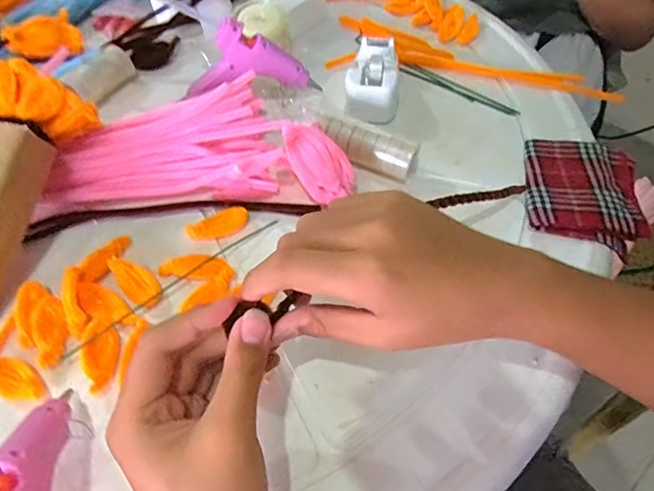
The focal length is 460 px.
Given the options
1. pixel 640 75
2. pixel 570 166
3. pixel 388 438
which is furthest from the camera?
pixel 640 75

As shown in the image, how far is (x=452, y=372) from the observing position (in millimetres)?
332

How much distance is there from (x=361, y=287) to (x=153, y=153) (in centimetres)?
28.6

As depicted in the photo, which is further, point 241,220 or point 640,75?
point 640,75

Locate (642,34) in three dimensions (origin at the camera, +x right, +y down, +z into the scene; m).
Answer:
(0.546, -0.365, 0.796)

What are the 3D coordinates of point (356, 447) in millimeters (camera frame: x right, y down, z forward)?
(19, 133, 303)

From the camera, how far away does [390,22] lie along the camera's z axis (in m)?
0.599

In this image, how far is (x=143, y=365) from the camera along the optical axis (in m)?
0.226

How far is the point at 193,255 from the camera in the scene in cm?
38.3

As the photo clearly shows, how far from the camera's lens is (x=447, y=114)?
0.487m

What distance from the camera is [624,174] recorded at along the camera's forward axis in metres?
0.421

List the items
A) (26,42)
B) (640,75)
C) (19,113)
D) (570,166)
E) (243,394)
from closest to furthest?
(243,394) < (19,113) < (570,166) < (26,42) < (640,75)

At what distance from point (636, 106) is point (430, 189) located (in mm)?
1354

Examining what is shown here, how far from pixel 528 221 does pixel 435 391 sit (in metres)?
0.173

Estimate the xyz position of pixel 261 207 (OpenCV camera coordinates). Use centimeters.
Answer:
(-6.0, -3.5, 42.0)

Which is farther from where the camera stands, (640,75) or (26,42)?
(640,75)

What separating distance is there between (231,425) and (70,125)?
0.291 meters

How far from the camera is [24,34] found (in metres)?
0.518

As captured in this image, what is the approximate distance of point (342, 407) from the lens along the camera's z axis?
0.318 meters

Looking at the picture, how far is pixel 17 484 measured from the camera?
0.762ft

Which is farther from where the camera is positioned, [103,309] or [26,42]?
[26,42]

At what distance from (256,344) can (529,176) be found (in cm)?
30.7

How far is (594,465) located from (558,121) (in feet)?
2.486
